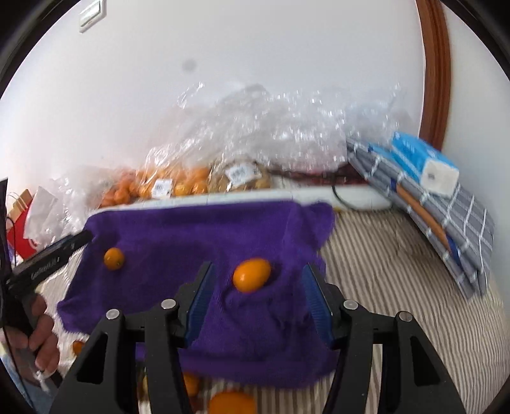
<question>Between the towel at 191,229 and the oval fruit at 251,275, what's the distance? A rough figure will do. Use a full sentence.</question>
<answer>In the real scene, the towel at 191,229 and the oval fruit at 251,275 are separated by 5 inches, point to point.</answer>
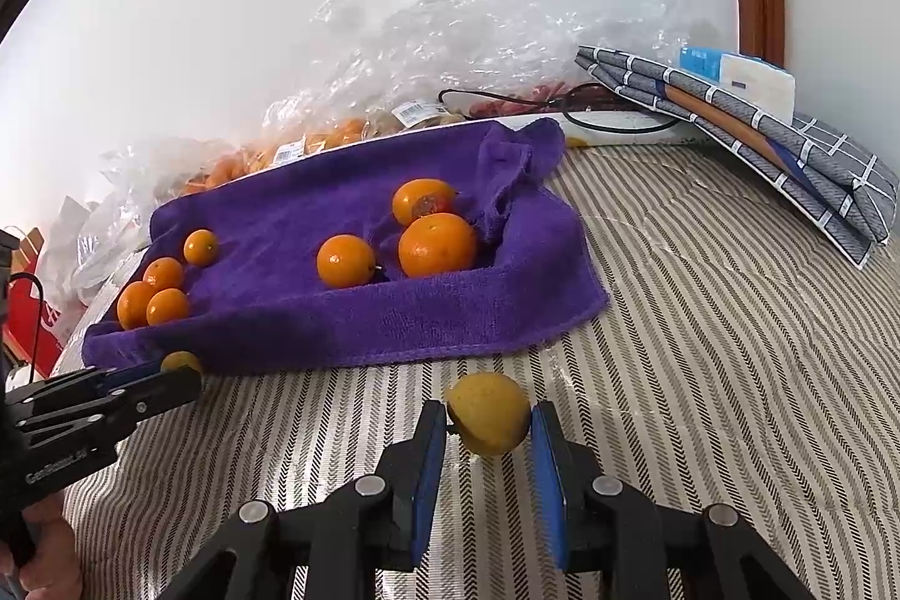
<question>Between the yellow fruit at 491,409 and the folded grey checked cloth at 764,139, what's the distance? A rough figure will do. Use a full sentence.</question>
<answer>In the real scene, the yellow fruit at 491,409 and the folded grey checked cloth at 764,139 are separated by 10 inches, point to point.</answer>
